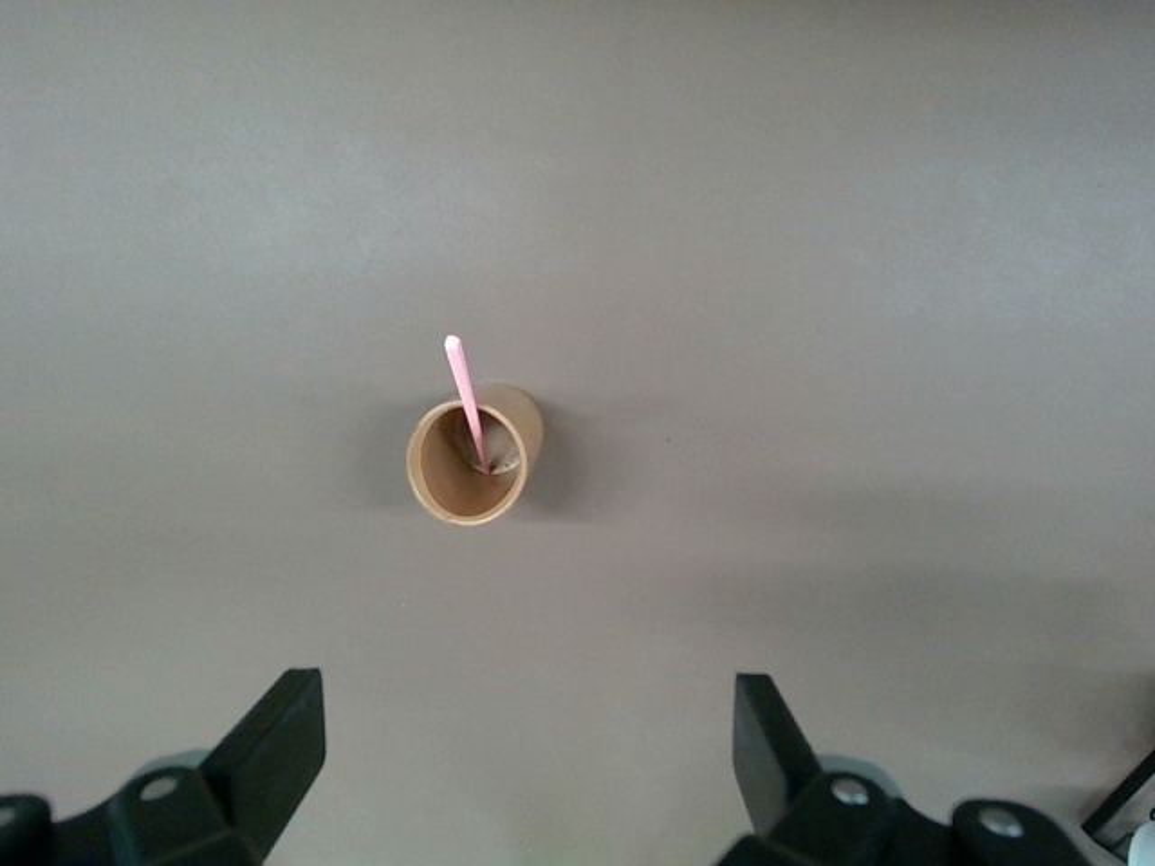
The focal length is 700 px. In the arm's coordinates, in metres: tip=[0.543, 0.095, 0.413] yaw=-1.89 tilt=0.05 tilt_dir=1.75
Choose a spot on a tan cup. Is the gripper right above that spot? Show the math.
Tan cup: pixel (455, 491)
Where the gripper would land: (587, 437)
Offset right in the image ≈ -0.093 m
Offset up in the image ≈ -0.029 m
Image right, in the arm's axes = (cos(yaw), sin(yaw)) = (cos(-1.89), sin(-1.89)) = (-0.314, -0.949)
Image up, in the arm's axes = (-sin(yaw), cos(yaw)) = (0.949, -0.314)
Move = offset right × image right + offset up × image up = -0.093 × (-0.314, -0.949) + (-0.029) × (0.949, -0.314) = (0.002, 0.097) m
New position = tip + move = (0.543, 0.095) + (0.002, 0.097) = (0.545, 0.192) m
Distance to move = √(0.002² + 0.097²) = 0.097 m
Lined up (within 0.02 m)? 0.097 ≥ 0.02, so no
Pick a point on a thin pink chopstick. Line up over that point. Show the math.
Thin pink chopstick: pixel (455, 350)
Where the gripper would land: (587, 437)
Offset right in the image ≈ -0.062 m
Offset up in the image ≈ 0.075 m
Image right, in the arm's axes = (cos(yaw), sin(yaw)) = (cos(-1.89), sin(-1.89)) = (-0.314, -0.949)
Image up, in the arm's axes = (-sin(yaw), cos(yaw)) = (0.949, -0.314)
Move = offset right × image right + offset up × image up = -0.062 × (-0.314, -0.949) + 0.075 × (0.949, -0.314) = (0.091, 0.035) m
New position = tip + move = (0.543, 0.095) + (0.091, 0.035) = (0.634, 0.130) m
Distance to move = √(0.091² + 0.035²) = 0.097 m
Lined up to begin with (within 0.02 m)? 0.097 ≥ 0.02, so no
